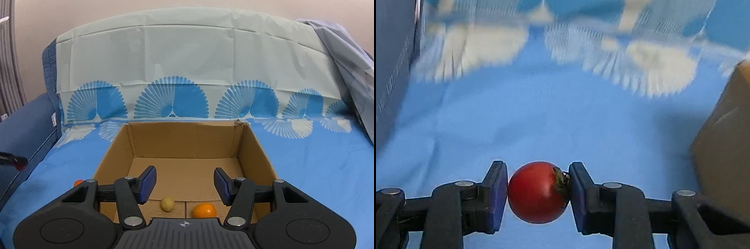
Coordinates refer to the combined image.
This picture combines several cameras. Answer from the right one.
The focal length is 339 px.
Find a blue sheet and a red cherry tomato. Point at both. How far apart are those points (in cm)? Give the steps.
Blue sheet: at (558, 112), depth ≈ 41.3 cm
Red cherry tomato: at (537, 198), depth ≈ 13.2 cm
Offset across the image ≈ 2.8 cm
Depth offset = 41.3 − 13.2 = 28.1 cm
Distance = √(offset across the image² + depth offset²) = √(2.8² + 28.1²) = 28.2 cm
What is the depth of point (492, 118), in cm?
38.9
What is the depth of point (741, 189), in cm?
27.7
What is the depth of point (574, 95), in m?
0.44
